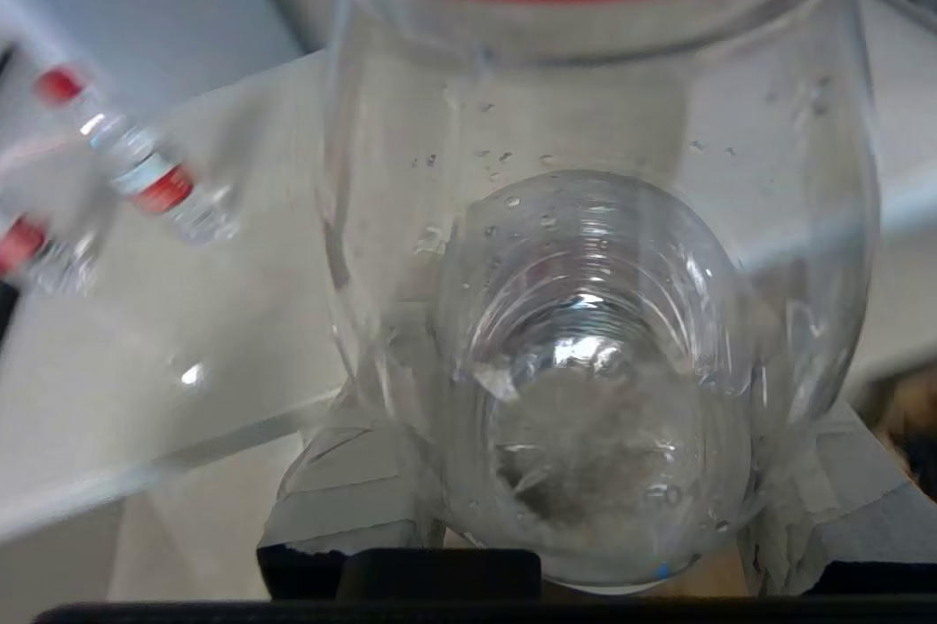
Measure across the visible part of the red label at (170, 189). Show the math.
True size ≈ 5.8 cm
Edges: (143, 210), (190, 175)
Apparent size = √((190 - 143)² + (210 - 175)²) = 59 px
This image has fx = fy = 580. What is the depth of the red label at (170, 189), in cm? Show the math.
Distance = focal length × true size / apparent size = 580 × 5.8 / 59 = 57.0 cm
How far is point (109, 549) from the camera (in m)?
1.384
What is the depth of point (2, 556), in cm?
115.0
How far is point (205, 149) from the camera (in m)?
0.761
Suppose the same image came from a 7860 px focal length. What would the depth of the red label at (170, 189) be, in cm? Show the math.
Distance = focal length × true size / apparent size = 7860 × 5.8 / 59 = 772.7 cm
